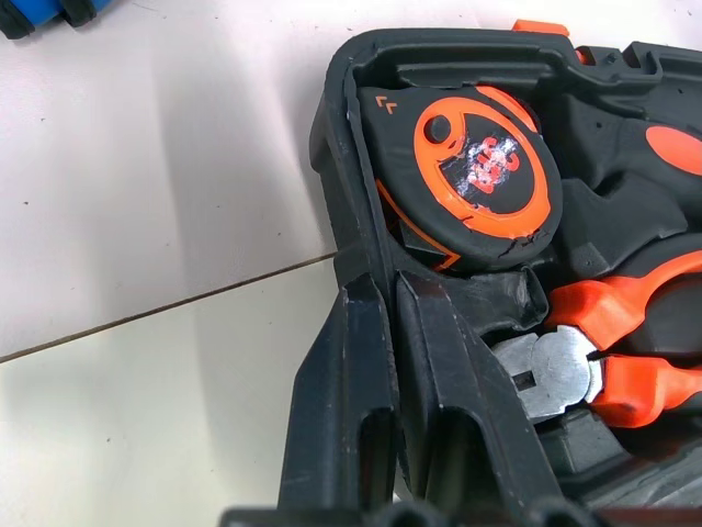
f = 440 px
### depth from camera for the tape measure @ (483, 165)
about 11.2 centimeters

### So how much further back is the spot at (649, 118) than the spot at (346, 146), then?
about 4.8 centimeters

### So how far is the tape measure @ (483, 165) from the spot at (667, 322)?
about 7.3 centimeters

### How far from the camera would you say the spot at (219, 221) is?
about 13.0 centimeters

### Camera-to-spot at (120, 430) range?
about 11.0 centimeters

